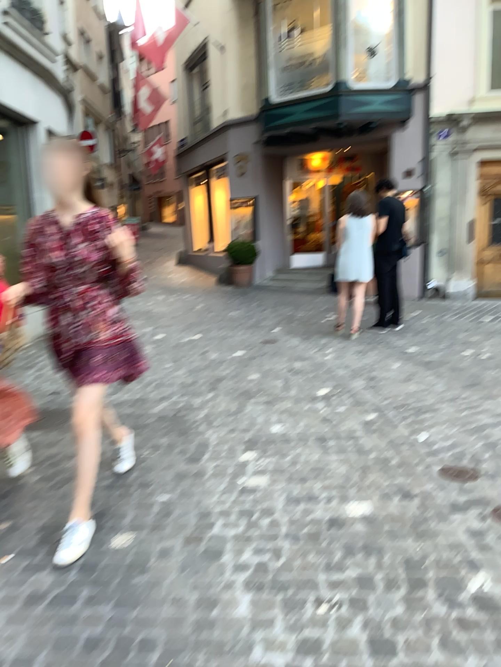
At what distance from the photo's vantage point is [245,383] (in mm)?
4602

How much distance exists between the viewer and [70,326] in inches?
102

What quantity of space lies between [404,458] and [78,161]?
226cm

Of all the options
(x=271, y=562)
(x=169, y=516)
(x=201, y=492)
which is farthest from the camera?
(x=201, y=492)

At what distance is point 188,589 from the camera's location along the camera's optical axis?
2.05 m

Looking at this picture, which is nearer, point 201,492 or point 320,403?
point 201,492

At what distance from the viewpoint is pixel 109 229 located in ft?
8.20

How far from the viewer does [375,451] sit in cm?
321

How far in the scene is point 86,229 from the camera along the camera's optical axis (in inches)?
99.1

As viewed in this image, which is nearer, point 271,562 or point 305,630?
point 305,630

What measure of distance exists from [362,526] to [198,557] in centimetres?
72

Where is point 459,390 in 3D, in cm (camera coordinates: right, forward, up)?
(159, 425, -49)

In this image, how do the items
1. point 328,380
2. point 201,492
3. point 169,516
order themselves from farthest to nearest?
point 328,380 → point 201,492 → point 169,516

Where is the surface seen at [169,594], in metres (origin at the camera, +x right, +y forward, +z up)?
(-0.29, 2.02, -0.97)

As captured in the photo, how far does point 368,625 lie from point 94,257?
1.83m

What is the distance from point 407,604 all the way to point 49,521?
1.56 metres

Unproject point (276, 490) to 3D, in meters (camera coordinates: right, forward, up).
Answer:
(0.14, 2.79, -0.82)

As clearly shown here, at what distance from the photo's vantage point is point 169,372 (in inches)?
192

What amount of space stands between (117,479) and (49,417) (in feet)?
3.39

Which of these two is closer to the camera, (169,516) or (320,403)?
(169,516)

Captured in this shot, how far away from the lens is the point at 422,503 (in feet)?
8.53

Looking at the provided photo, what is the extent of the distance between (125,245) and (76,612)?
58.0 inches

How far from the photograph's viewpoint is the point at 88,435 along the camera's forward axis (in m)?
2.70
